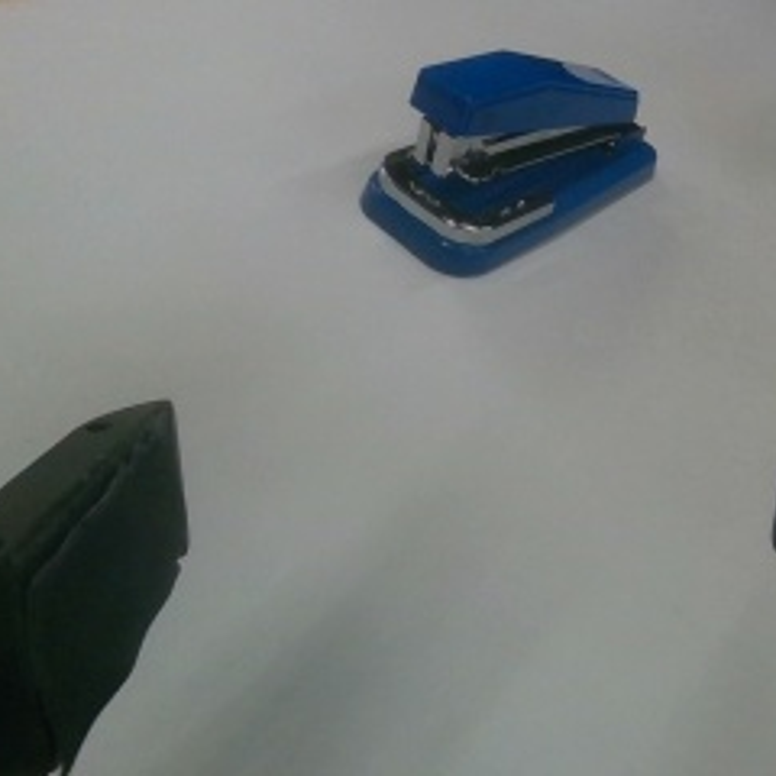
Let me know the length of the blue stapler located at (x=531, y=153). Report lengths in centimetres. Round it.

Best guess, 11 cm.

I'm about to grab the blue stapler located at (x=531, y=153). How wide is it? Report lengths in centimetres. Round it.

That'd be about 7 cm.

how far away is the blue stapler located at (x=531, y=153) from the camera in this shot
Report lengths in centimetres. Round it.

About 25 cm from the camera.

